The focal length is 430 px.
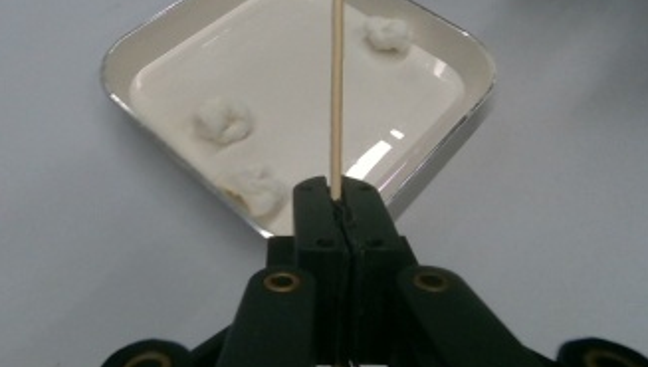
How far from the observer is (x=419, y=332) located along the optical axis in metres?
0.06

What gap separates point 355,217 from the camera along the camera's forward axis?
89 millimetres

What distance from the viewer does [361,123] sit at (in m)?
0.21

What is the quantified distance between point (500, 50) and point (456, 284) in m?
0.21

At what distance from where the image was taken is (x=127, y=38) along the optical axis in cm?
20.4

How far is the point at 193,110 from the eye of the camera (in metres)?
0.21

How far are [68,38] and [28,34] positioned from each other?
22 mm

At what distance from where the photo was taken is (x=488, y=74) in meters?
0.22

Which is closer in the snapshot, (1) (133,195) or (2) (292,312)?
(2) (292,312)

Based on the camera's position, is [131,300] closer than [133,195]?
Yes

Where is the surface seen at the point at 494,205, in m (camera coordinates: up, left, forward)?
(-0.010, -0.076, 0.199)

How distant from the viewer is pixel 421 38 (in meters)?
0.24

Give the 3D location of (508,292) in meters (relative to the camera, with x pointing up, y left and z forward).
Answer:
(-0.044, -0.073, 0.178)

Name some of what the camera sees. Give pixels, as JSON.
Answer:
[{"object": "thin wooden stick", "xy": [335, 70]}]

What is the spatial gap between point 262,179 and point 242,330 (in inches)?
4.92

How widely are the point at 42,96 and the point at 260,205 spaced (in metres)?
0.13

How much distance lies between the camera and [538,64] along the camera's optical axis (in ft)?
0.81
